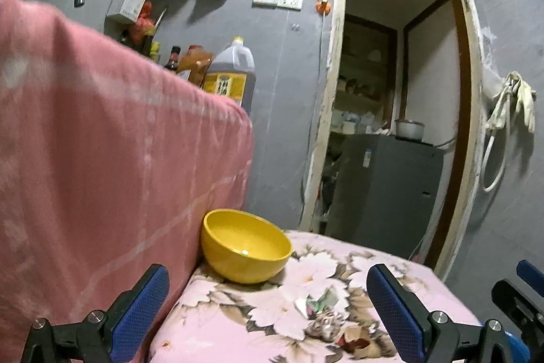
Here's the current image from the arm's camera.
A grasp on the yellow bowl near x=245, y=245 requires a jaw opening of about 120 mm.
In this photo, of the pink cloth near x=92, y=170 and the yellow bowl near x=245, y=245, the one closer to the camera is the pink cloth.
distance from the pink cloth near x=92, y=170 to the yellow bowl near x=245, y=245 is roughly 323 mm
